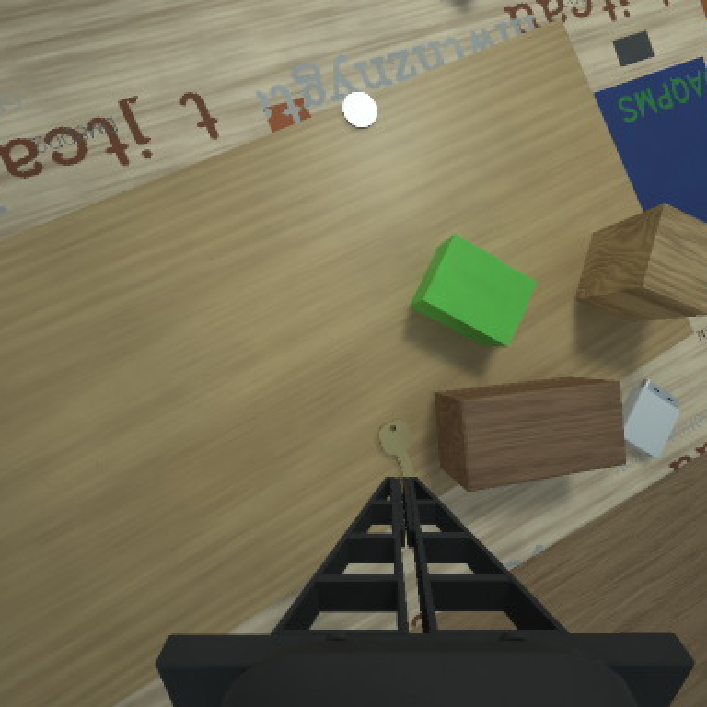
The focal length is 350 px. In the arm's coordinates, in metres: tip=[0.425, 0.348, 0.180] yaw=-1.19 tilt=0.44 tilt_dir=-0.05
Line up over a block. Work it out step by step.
Block: pixel (529, 431)
Spot straight below the gripper: (361, 430)
Error right in the picture: about 0.087 m
Error up in the picture: about 0.005 m
Picture right, in the arm's axes = (cos(yaw), sin(yaw)) = (cos(-1.19), sin(-1.19)) = (0.372, -0.928)
Picture up, in the arm's axes = (-sin(yaw), cos(yaw)) = (0.928, 0.372)
Move = error right * picture right + error up * picture up = 0.087 * (0.372, -0.928) + 0.005 * (0.928, 0.372) = (0.037, -0.079) m
Target = tip + move = (0.425, 0.348) + (0.037, -0.079) = (0.462, 0.269) m
Distance to move = sqrt(0.037^2 + (-0.079)^2) = 0.087 m
Lined up before the move (within 0.02 m)? 0.087 >= 0.02, so no
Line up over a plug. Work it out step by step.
Plug: pixel (649, 418)
Spot straight below the gripper: (361, 430)
Error right in the picture: about 0.207 m
Error up in the picture: about 0.000 m
Picture right, in the arm's axes = (cos(yaw), sin(yaw)) = (cos(-1.19), sin(-1.19)) = (0.372, -0.928)
Picture up, in the arm's axes = (-sin(yaw), cos(yaw)) = (0.928, 0.372)
Move = error right * picture right + error up * picture up = 0.207 * (0.372, -0.928) + 0.000 * (0.928, 0.372) = (0.077, -0.192) m
Target = tip + move = (0.425, 0.348) + (0.077, -0.192) = (0.502, 0.156) m
Distance to move = sqrt(0.077^2 + (-0.192)^2) = 0.207 m
Lined up before the move (within 0.02 m)? 0.207 >= 0.02, so no
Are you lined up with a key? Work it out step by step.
Key: pixel (398, 444)
Spot straight below the gripper: (361, 430)
Error right in the picture: about 0.022 m
Error up in the picture: about -0.009 m
Picture right, in the arm's axes = (cos(yaw), sin(yaw)) = (cos(-1.19), sin(-1.19)) = (0.372, -0.928)
Picture up, in the arm's axes = (-sin(yaw), cos(yaw)) = (0.928, 0.372)
Move = error right * picture right + error up * picture up = 0.022 * (0.372, -0.928) + (-0.009) * (0.928, 0.372) = (0.000, -0.024) m
Target = tip + move = (0.425, 0.348) + (0.000, -0.024) = (0.425, 0.324) m
Distance to move = sqrt(0.000^2 + (-0.024)^2) = 0.024 m
Lined up (within 0.02 m)? 0.024 >= 0.02, so no
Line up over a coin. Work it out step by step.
Coin: pixel (359, 109)
Spot straight below the gripper: (361, 430)
Error right in the picture: about 0.000 m
Error up in the picture: about 0.199 m
Picture right, in the arm's axes = (cos(yaw), sin(yaw)) = (cos(-1.19), sin(-1.19)) = (0.372, -0.928)
Picture up, in the arm's axes = (-sin(yaw), cos(yaw)) = (0.928, 0.372)
Move = error right * picture right + error up * picture up = 0.000 * (0.372, -0.928) + 0.199 * (0.928, 0.372) = (0.185, 0.074) m
Target = tip + move = (0.425, 0.348) + (0.185, 0.074) = (0.610, 0.422) m
Distance to move = sqrt(0.185^2 + 0.074^2) = 0.199 m
Lined up before the move (within 0.02 m)? 0.199 >= 0.02, so no
